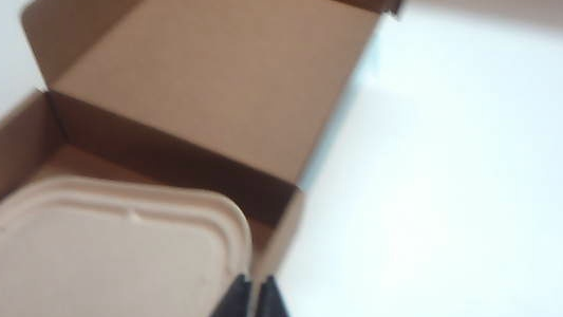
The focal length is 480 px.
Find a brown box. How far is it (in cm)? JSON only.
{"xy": [198, 51], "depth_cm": 36.7}
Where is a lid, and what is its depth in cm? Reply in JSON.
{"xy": [88, 271], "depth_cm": 28.6}
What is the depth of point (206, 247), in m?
0.281
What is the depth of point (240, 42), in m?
0.375
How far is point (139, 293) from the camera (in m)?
0.269
